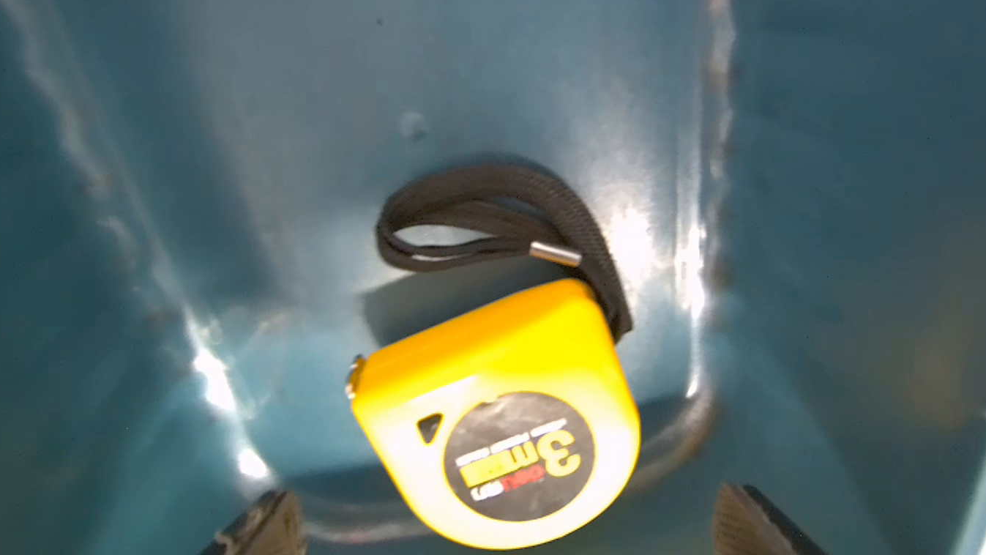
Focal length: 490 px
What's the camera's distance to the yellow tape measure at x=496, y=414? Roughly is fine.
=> The yellow tape measure at x=496, y=414 is at a depth of 11 cm.
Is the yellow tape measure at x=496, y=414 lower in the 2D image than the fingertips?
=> No.
